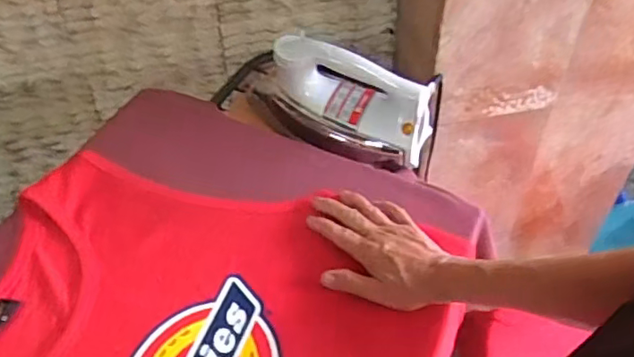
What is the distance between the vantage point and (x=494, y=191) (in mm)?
1010

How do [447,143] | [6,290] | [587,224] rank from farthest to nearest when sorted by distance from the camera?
[587,224] > [447,143] > [6,290]

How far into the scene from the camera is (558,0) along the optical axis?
0.753 metres

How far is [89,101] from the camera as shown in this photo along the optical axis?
2.852ft

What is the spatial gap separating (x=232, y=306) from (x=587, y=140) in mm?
683

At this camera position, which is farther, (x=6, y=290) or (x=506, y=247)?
(x=506, y=247)

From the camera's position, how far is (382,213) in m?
0.637

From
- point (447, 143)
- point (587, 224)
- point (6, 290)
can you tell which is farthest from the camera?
point (587, 224)

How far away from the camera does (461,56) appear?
76.6 centimetres

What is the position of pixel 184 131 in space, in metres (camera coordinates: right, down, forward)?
(-0.179, -0.063, 0.789)

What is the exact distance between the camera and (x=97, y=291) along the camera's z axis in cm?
57.6

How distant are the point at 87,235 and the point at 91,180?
6.7 centimetres

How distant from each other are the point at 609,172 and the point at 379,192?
0.551 meters

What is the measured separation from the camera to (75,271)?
0.580 meters

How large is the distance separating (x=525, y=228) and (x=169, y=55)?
2.330 feet

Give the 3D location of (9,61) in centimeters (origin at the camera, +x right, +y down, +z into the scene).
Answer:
(-41.6, -15.9, 79.3)

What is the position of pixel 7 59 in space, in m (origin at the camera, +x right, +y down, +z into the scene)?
(-0.417, -0.160, 0.789)

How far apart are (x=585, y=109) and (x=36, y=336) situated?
80.8cm

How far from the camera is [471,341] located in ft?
3.554

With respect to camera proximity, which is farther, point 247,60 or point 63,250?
point 247,60

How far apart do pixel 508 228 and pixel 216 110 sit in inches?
24.18

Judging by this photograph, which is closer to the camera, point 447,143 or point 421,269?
point 421,269

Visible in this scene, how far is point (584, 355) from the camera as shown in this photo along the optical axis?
0.330m
